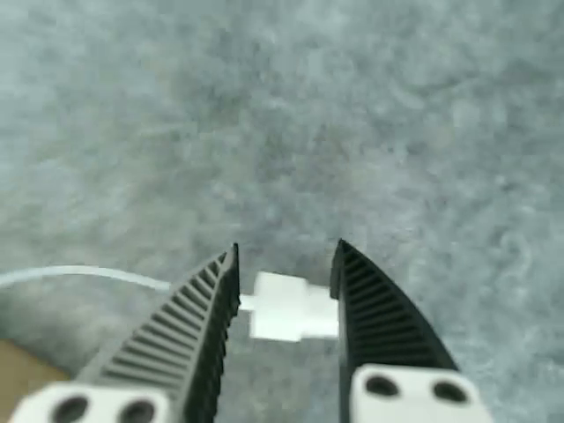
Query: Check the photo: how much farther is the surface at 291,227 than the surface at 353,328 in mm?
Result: 53
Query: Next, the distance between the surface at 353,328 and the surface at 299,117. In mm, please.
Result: 78
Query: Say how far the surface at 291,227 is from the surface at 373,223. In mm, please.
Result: 30
